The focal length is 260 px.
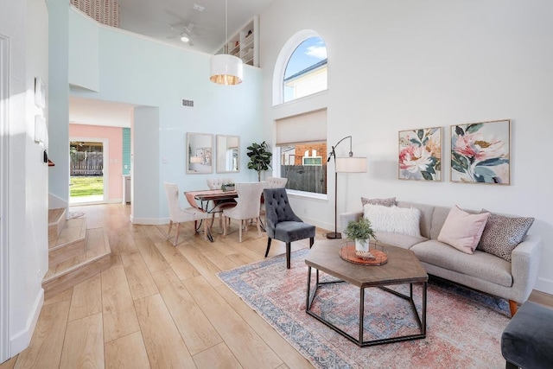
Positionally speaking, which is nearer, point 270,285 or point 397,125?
point 270,285

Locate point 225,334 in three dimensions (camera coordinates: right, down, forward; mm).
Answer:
(-391, 1136, 1996)

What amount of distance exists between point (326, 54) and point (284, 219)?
3.37m

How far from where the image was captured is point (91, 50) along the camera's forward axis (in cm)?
450

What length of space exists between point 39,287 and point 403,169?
172 inches

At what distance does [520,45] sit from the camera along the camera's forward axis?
2.77m

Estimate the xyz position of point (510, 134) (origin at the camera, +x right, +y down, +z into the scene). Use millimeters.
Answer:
(2536, -544, 2850)

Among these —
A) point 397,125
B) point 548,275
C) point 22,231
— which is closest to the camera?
point 22,231

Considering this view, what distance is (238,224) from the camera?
5.50m

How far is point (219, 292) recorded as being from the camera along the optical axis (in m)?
2.63

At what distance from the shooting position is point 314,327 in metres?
2.06

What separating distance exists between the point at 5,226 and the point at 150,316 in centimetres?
120

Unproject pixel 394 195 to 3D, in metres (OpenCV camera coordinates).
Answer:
(1.79, 0.17, 3.99)

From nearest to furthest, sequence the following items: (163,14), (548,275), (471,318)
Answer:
1. (471,318)
2. (548,275)
3. (163,14)

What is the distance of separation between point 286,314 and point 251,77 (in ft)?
19.0

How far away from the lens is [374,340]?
1.91 m

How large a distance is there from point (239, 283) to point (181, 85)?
453 cm

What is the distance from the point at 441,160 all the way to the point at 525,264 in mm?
1647

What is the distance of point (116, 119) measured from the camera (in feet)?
23.0

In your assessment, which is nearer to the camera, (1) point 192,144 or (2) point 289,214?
(2) point 289,214

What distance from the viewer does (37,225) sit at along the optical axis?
7.41ft

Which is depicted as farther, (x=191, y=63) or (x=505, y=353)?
(x=191, y=63)

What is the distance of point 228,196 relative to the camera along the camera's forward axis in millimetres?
4602
